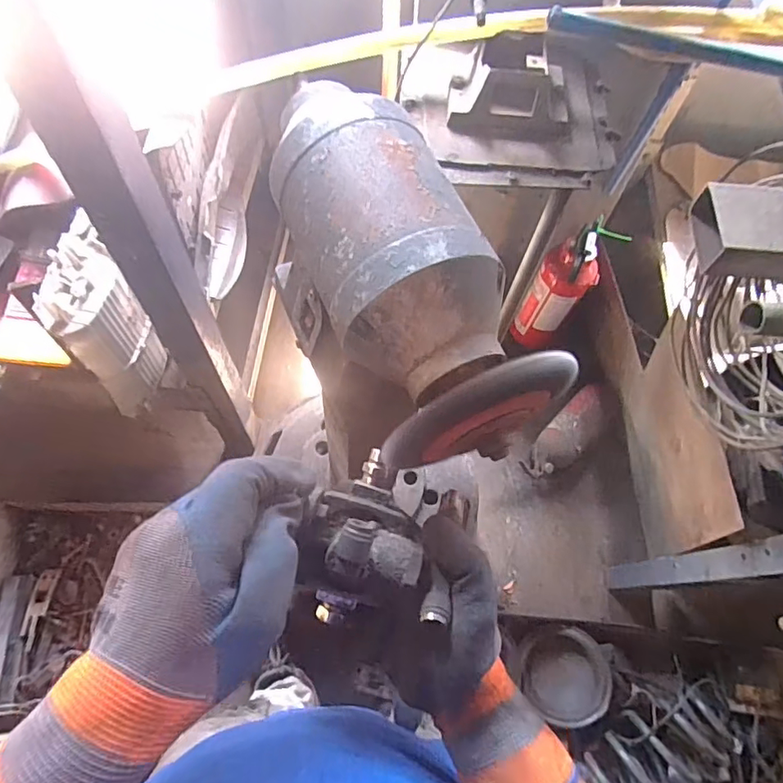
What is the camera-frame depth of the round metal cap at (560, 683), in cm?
115.1
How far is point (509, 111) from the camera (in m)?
0.76
